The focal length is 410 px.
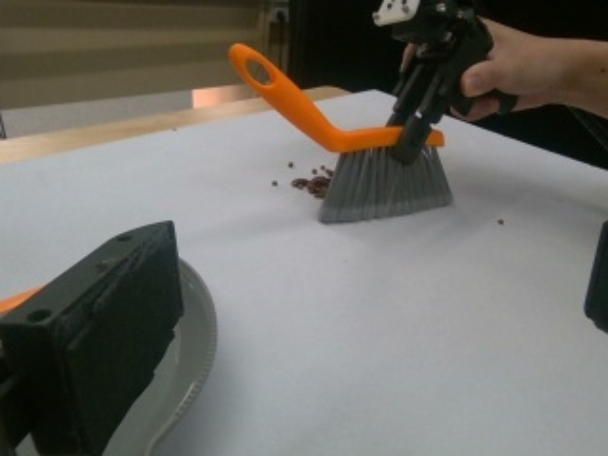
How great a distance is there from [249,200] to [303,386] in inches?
7.67

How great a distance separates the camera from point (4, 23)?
127.3 centimetres

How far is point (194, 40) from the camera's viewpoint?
1.653m

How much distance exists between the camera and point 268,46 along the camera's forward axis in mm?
1830

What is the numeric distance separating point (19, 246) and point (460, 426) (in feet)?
0.977

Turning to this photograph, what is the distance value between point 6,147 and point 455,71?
43.6 centimetres

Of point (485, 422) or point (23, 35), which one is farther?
point (23, 35)

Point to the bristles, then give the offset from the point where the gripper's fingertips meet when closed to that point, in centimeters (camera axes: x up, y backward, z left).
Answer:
[384, 179], offset (4.5, -25.1, -5.2)

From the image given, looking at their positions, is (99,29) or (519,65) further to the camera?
(99,29)

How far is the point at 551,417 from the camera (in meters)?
0.209

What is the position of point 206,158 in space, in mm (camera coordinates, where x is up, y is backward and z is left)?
(71, -435, 100)

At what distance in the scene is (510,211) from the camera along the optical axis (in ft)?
1.315

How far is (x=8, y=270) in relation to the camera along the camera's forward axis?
27.2cm

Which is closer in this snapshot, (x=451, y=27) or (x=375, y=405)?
(x=375, y=405)

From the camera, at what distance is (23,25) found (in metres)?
1.301

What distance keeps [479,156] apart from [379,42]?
2.793 ft

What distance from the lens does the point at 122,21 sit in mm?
1465

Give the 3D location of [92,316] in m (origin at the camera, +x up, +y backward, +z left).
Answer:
(-0.013, -0.064, 0.031)
